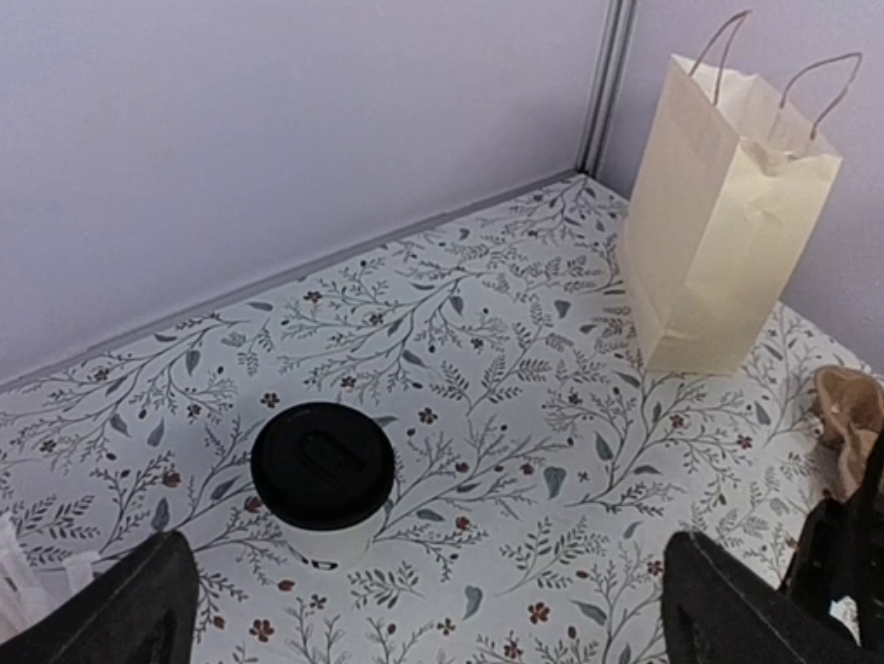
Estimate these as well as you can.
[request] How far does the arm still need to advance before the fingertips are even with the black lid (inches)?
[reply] 7.6
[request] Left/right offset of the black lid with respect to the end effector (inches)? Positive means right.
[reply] -2.5
